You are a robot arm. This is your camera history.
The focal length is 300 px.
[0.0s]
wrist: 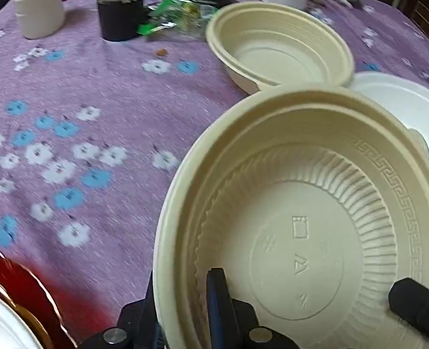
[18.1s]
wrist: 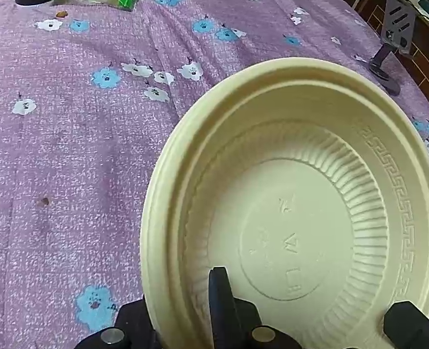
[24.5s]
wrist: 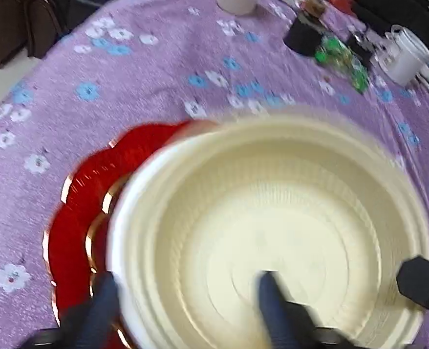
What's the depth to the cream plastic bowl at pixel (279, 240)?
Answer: 6.3 inches
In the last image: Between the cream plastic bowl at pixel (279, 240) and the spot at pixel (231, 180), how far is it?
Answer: 1.7 inches
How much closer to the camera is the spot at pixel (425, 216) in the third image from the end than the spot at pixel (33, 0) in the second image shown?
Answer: 5.6 inches
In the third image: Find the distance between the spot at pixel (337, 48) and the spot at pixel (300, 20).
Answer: 3.5 inches
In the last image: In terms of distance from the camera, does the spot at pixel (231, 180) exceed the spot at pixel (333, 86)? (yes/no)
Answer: no
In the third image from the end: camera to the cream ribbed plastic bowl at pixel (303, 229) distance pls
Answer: 5.8 inches
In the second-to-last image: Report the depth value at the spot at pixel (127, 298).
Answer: 5.6 inches
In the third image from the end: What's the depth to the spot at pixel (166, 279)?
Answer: 3.5 inches
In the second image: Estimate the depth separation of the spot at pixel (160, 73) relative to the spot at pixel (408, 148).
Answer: 4.6 inches
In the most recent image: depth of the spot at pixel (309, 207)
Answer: 6.5 inches
